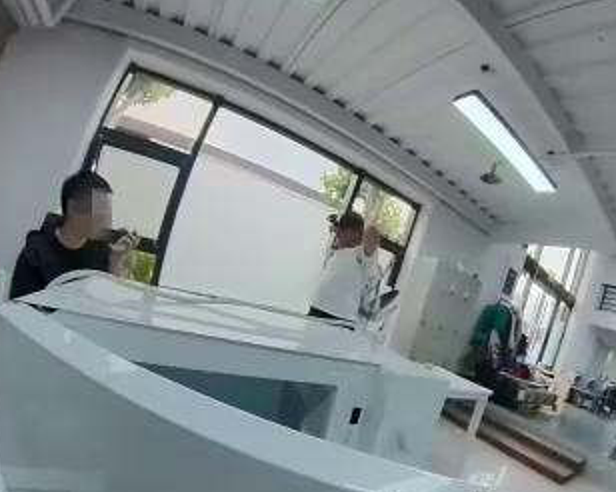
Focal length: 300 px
In this image, is the spot at x=595, y=243 over 6.1 m away from the camera?
No.

distance from the spot at x=369, y=161 to the spot at x=423, y=257?
1.27 m.

The spot at x=397, y=247 and the spot at x=509, y=411: distance?
2.75 m.

Quick one: depth of the spot at x=423, y=257?
3.50 m.

What depth would a depth sensor at the camera report for the spot at x=397, y=167?
3.57 m.

Less than 1.5 m from the camera: is that where the spot at x=509, y=411 is?
No.

Measure the spot at x=397, y=167 to the spot at x=175, y=239, straight line.
2.44 m.

What distance is the spot at x=397, y=247 from the camera at?
3.96 m.

